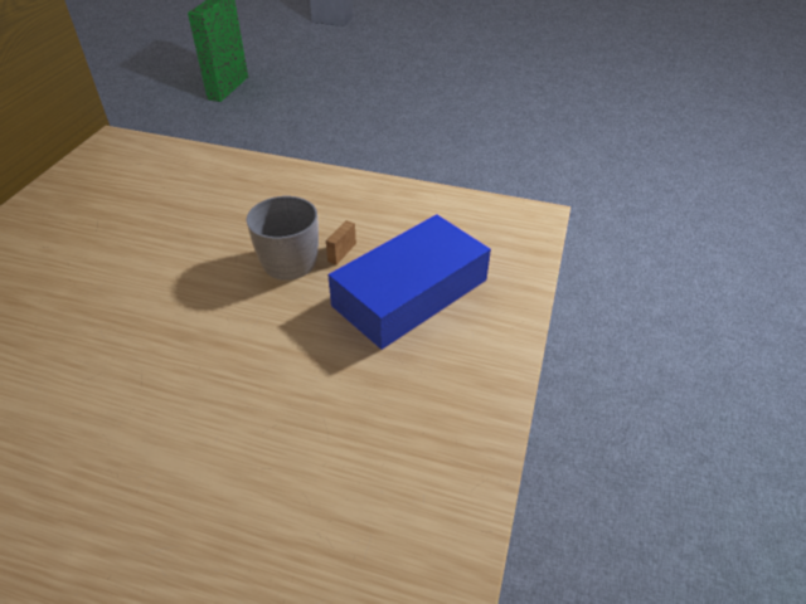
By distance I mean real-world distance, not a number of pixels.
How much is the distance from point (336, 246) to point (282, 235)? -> 10.8 cm
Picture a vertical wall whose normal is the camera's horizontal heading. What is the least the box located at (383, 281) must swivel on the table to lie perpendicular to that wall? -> 48 degrees
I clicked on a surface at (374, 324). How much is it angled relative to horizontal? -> 90 degrees
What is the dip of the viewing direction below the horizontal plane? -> 45 degrees
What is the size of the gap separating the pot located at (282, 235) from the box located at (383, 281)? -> 7.4 cm
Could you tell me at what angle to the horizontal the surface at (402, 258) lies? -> 0 degrees
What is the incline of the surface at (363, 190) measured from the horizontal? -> 0 degrees
